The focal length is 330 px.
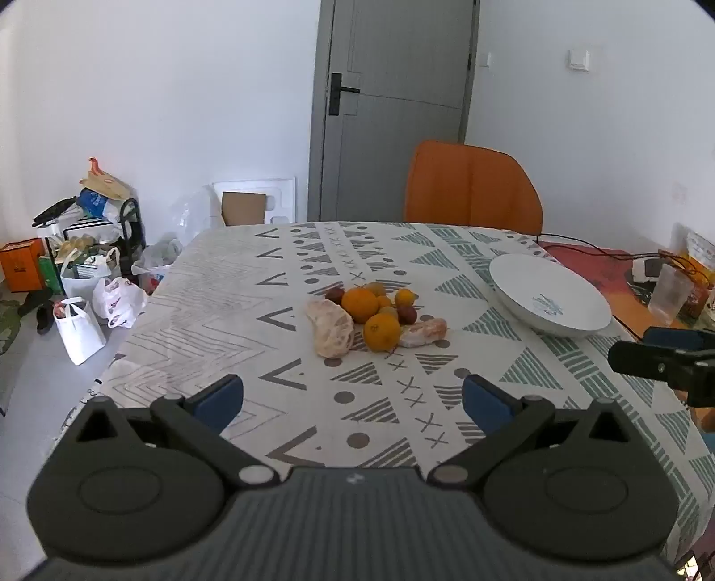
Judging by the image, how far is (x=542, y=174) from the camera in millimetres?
1171

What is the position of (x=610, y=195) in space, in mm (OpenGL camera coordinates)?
(862, 345, -833)

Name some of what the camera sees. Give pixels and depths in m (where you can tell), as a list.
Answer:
- floor (89,308): 1.099 m
- patterned cloth (250,313): 0.376 m
- orange chair (472,187): 0.930 m
- clear cup (670,292)
- empty white plate (548,301): 0.452 m

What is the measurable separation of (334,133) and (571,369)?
1638 mm

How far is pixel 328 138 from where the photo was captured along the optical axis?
1.619 meters

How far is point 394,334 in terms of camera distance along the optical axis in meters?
0.336

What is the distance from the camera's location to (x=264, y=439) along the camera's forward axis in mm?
243

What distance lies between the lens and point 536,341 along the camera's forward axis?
0.376 m

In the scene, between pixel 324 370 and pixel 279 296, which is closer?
pixel 324 370

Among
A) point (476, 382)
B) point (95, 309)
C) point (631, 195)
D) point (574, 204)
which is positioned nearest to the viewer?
point (476, 382)

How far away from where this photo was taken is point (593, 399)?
0.957 ft

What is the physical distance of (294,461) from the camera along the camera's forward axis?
230 millimetres

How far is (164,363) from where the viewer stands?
0.966 ft

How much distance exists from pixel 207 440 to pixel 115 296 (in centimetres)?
157.7

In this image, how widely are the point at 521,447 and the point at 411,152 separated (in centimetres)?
190.0

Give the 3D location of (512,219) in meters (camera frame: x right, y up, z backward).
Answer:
(0.492, 0.246, -0.931)

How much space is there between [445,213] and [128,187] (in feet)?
5.594

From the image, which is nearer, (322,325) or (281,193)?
(322,325)
